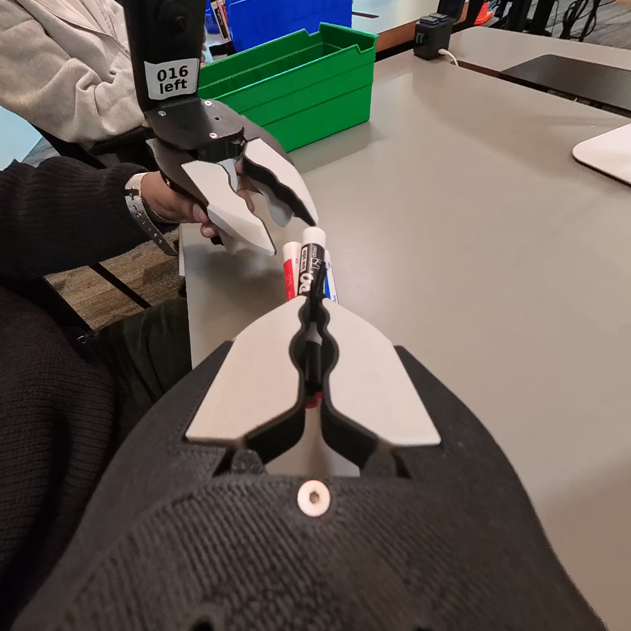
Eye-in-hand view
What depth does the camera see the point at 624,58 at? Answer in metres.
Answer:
Close to 0.414 metres.
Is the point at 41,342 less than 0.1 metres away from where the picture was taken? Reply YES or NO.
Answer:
NO
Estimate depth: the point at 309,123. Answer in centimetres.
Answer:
42.2 centimetres.
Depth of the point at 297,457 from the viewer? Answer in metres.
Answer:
Its depth is about 0.186 metres.
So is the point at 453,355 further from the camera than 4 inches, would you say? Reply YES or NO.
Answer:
YES
